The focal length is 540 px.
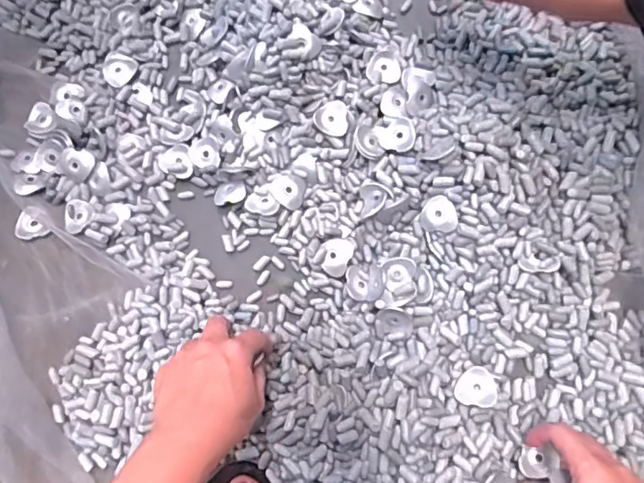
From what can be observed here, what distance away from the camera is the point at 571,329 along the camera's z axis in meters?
0.508

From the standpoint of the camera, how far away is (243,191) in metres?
0.545

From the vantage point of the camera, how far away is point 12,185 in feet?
1.857

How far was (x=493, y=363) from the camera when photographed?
504 millimetres

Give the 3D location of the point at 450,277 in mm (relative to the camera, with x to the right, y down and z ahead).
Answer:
(122, 34, 513)

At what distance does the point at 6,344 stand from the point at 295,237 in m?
0.283

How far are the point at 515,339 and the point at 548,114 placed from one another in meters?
0.218

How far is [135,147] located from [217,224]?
12.4cm

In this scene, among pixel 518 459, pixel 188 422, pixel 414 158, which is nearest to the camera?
pixel 188 422

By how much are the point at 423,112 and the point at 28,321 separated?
43.3cm

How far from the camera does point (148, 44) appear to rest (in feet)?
1.986

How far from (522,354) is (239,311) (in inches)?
10.64

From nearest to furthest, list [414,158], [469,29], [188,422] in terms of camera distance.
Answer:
1. [188,422]
2. [414,158]
3. [469,29]

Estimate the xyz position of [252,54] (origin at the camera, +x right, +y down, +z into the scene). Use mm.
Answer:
(-71, -191, 551)

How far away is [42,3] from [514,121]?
0.533m

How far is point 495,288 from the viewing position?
505 mm

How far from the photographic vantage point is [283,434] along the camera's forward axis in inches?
18.79

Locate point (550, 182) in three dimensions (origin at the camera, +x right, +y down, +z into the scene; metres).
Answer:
(0.215, -0.055, 0.509)

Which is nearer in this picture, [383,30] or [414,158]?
[414,158]

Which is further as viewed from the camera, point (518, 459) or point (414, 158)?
point (414, 158)

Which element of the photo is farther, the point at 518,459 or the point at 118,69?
the point at 118,69

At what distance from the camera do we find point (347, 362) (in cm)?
48.9

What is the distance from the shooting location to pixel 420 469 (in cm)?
45.9
